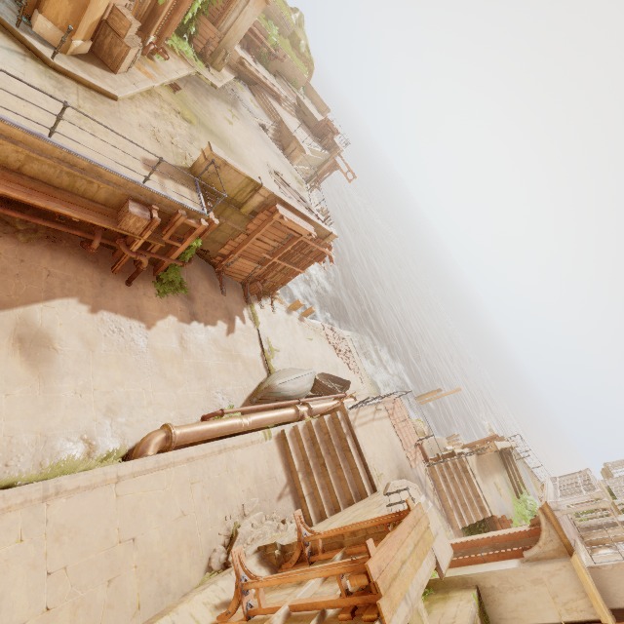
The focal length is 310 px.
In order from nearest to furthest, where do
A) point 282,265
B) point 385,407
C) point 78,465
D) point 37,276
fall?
point 78,465 < point 37,276 < point 385,407 < point 282,265

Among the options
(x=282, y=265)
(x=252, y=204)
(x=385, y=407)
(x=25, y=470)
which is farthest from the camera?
(x=282, y=265)

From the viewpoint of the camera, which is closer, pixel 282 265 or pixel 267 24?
pixel 282 265

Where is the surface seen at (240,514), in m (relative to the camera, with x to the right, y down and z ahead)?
(-1.82, 5.15, 7.95)

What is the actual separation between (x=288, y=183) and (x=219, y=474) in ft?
51.2

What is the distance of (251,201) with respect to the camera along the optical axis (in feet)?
41.0

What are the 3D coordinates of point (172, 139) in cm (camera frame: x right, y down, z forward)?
(-488, -600, 1088)

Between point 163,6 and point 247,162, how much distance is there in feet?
19.7

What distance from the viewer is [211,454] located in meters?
8.13

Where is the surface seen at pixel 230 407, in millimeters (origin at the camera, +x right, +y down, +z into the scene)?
(-3027, 3535, 11602)

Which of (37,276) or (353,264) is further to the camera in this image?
(353,264)

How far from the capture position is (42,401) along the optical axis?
6.95m

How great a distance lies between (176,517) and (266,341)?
9644 millimetres

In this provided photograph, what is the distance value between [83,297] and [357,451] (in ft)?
32.8

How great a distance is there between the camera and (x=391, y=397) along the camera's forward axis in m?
15.6

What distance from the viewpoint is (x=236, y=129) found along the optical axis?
54.5 ft

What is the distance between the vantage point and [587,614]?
653 cm

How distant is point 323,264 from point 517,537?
14.1 metres

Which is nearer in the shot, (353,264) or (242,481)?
(242,481)

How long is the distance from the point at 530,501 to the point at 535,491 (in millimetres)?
4057

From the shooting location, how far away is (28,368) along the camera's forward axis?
7020 millimetres

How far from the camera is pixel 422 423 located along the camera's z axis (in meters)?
33.1

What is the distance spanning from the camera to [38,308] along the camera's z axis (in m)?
7.68
